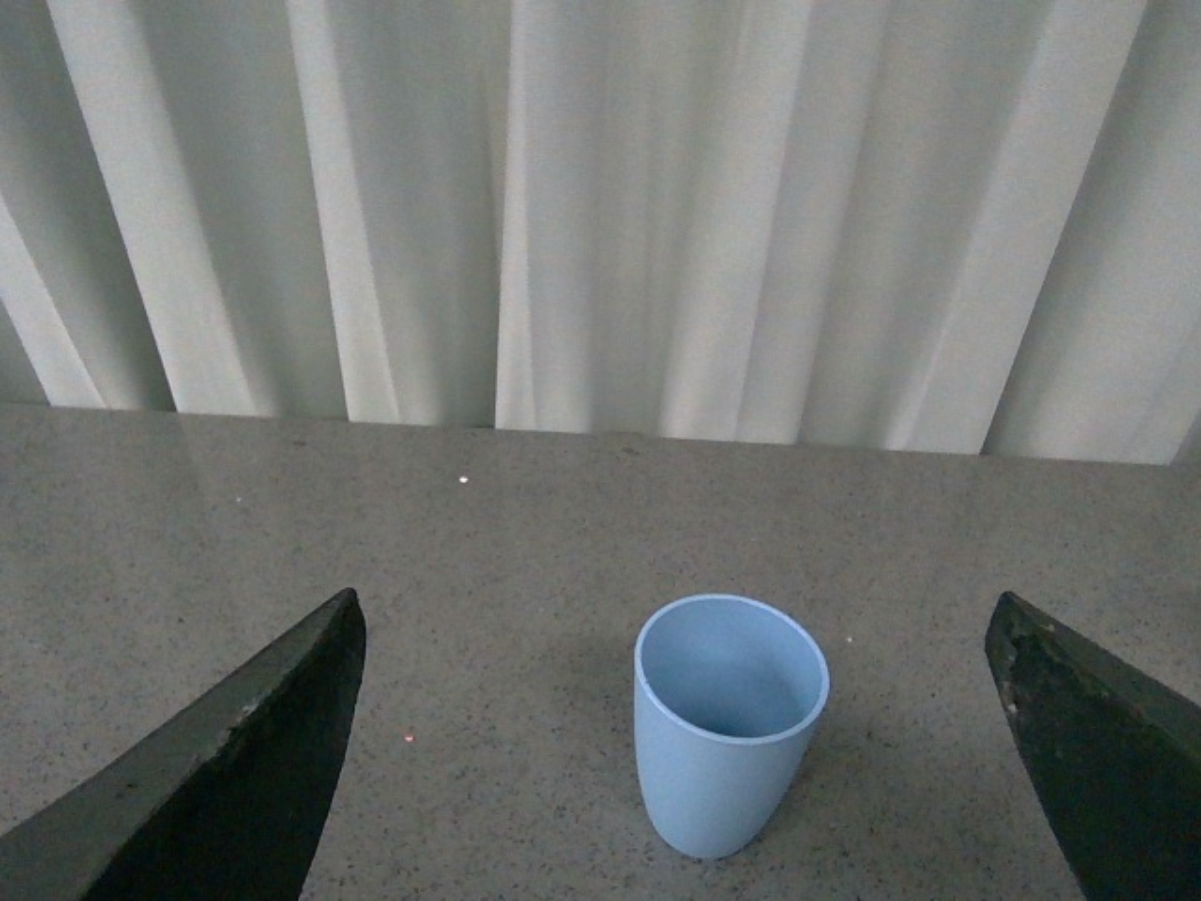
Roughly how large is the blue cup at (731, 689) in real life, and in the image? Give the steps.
True size ≈ 11.5 cm
Edges: (731, 595), (731, 853)
Size in pixels = 853 − 595 = 258 px
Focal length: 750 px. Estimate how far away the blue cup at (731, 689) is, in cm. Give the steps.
Depth = focal length × true size / size in pixels = 750 × 11.5 / 258 = 33.4 cm
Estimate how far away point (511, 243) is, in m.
0.565
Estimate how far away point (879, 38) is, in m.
0.484
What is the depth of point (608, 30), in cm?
49.5
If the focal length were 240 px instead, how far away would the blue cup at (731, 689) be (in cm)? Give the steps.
Depth = focal length × true size / size in pixels = 240 × 11.5 / 258 = 10.7 cm
